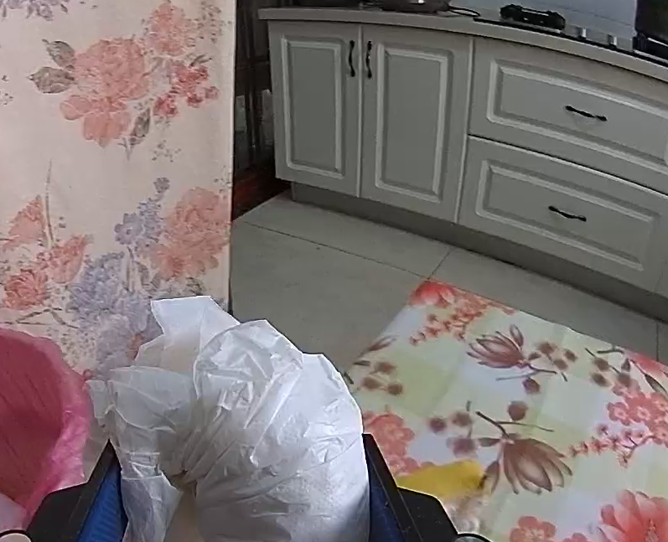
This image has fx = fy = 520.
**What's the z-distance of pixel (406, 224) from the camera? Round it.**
1.9 metres

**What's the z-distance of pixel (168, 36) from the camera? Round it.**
0.5 metres

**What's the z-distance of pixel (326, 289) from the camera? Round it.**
1.6 metres

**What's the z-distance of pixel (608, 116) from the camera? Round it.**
1.3 metres

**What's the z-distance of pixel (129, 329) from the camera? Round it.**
0.6 metres

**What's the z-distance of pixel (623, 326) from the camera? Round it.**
1.5 metres

